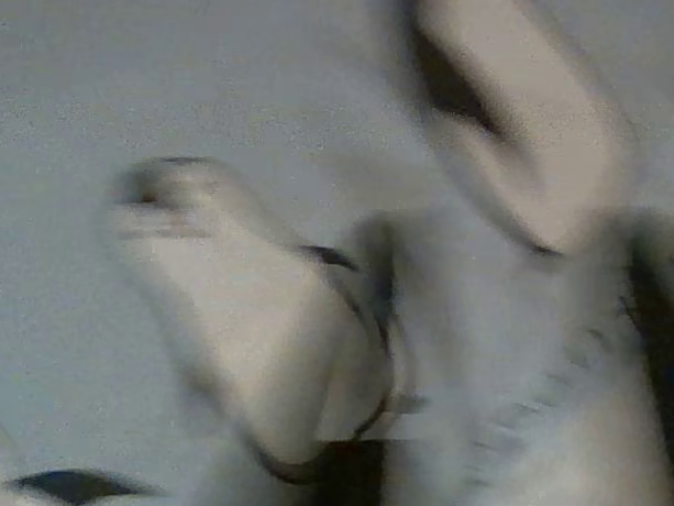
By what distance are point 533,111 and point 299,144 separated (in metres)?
0.079

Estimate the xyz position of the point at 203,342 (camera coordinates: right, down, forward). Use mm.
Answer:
(-45, 32, 259)

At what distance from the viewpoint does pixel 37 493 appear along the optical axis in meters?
0.267

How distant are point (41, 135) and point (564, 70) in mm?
194

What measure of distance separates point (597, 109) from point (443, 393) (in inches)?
4.35

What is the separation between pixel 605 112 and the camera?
228 millimetres

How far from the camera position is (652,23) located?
9.38 inches

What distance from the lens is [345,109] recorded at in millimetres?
236

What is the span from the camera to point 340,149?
234 mm

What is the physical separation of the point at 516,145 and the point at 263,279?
97mm

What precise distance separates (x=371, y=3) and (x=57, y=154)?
0.130 meters

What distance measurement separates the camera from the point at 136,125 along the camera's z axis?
275 millimetres

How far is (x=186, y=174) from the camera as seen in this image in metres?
0.266

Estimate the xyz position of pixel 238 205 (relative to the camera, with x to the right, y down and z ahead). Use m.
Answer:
(-0.033, -0.017, 0.256)

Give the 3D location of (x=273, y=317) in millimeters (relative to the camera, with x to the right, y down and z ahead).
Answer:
(-21, 22, 248)

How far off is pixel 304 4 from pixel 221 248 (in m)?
0.089

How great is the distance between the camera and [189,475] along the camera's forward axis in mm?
260

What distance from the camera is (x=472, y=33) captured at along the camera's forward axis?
23.7 centimetres
